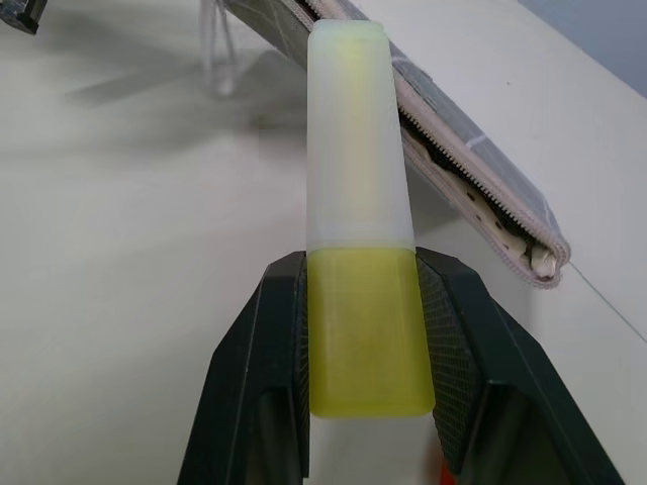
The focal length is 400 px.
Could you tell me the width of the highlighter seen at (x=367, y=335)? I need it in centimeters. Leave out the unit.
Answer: 2.5
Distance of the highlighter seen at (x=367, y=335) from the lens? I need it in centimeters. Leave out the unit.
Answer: 8.0
